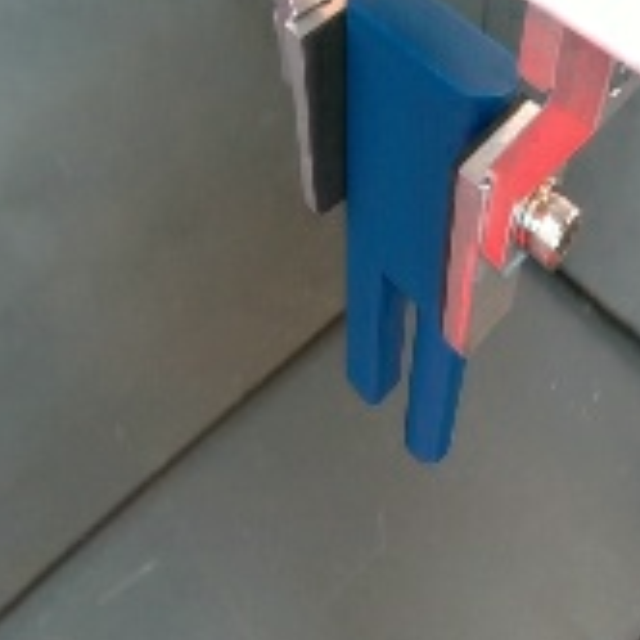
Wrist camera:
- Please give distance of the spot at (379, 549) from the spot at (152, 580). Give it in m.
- 0.111 metres
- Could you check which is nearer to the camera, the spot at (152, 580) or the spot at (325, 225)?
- the spot at (152, 580)
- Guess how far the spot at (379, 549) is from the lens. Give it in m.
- 0.295 metres
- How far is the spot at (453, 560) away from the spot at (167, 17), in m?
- 0.251 metres
